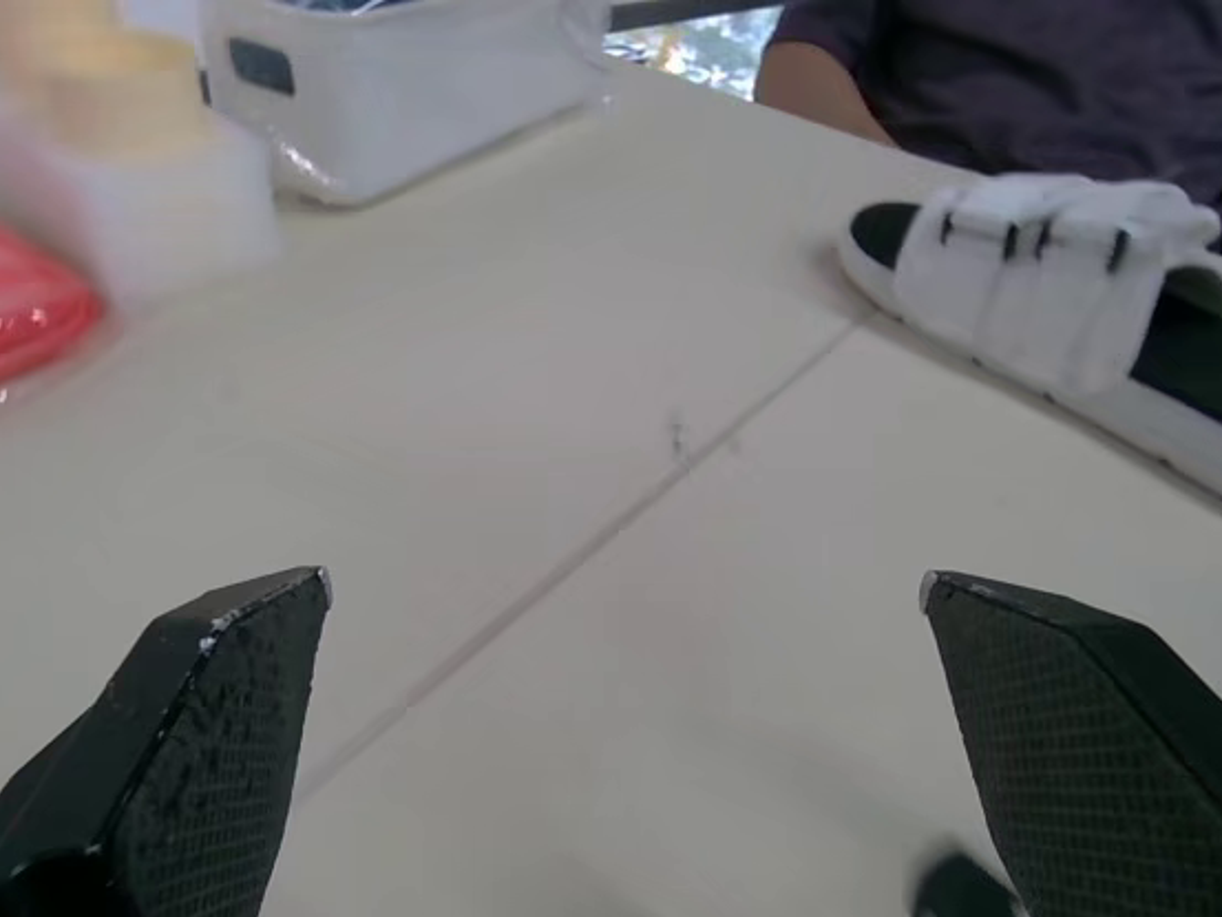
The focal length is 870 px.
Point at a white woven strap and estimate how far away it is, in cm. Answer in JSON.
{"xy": [1026, 270], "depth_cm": 34.6}
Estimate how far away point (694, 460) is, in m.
0.310
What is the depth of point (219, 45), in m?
0.402
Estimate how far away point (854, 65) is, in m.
0.807
